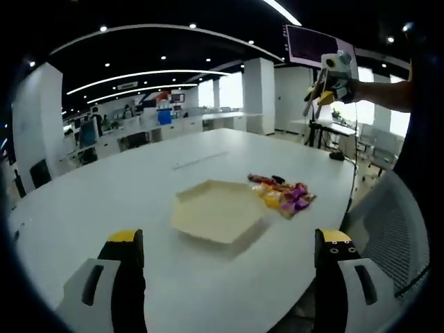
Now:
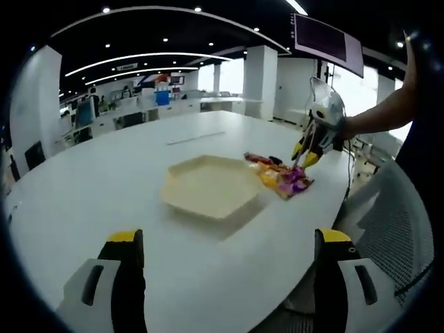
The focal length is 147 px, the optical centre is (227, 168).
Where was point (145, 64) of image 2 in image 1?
[145, 82]
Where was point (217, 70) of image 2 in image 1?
[216, 85]
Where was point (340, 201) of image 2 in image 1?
[343, 213]
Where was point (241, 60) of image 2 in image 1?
[239, 73]
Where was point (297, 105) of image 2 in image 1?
[298, 116]
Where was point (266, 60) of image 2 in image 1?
[263, 72]
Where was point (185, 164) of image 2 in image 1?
[191, 190]
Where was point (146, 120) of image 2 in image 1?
[150, 140]
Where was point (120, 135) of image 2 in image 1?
[125, 158]
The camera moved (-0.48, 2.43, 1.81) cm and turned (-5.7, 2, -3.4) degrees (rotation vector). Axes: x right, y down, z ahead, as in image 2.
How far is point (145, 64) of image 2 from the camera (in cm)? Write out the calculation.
Same point in image 1: (145, 82)
Lens distortion: too large to triangulate
Depth ≈ 443.8 cm
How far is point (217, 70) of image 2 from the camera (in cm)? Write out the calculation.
Same point in image 1: (216, 85)
Lens distortion: too large to triangulate
Depth ≈ 540.5 cm
